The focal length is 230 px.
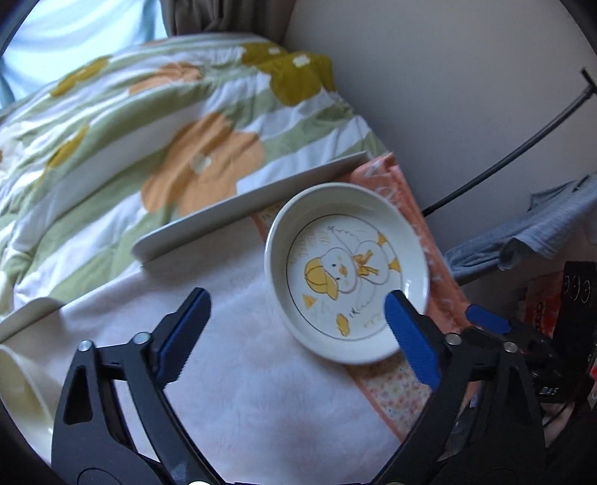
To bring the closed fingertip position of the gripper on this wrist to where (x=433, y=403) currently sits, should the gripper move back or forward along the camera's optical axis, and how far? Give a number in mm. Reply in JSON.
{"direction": "back", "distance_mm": 87}

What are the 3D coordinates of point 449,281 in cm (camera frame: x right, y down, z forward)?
(16.8, 5.8, 21.1)

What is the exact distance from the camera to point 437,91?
499 millimetres

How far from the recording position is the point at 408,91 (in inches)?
22.71

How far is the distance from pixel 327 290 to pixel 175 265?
13.8 cm

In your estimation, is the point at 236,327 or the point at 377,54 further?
the point at 377,54

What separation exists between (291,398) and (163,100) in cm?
54.2

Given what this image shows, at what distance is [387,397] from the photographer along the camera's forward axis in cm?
18.0

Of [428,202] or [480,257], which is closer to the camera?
[480,257]

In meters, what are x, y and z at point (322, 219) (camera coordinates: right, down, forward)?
(0.025, -0.010, 0.235)

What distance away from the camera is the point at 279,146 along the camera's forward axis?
491 mm

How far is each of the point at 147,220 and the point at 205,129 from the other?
236 millimetres

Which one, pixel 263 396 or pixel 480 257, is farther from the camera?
pixel 480 257

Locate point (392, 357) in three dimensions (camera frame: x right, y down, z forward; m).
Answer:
(0.100, 0.135, 0.201)

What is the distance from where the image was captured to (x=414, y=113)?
59.7cm

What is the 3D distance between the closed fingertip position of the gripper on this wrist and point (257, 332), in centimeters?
7.7

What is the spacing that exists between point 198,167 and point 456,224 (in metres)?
0.75

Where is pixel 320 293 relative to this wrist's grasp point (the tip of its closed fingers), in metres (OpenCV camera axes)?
(0.021, 0.024, 0.076)

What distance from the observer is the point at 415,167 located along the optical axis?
0.68 m

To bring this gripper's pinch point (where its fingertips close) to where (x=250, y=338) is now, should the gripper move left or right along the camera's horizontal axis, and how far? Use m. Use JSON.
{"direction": "left", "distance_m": 0.039}

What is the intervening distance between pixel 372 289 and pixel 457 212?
591mm

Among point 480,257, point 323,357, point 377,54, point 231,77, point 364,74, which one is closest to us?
point 323,357

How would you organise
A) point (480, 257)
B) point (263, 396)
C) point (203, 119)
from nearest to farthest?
point (263, 396) → point (480, 257) → point (203, 119)

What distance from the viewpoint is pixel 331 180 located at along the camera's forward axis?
0.25m

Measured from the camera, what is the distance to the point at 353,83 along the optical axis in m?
0.72

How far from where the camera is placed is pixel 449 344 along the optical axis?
65 millimetres

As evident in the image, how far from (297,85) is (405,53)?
38.6 cm
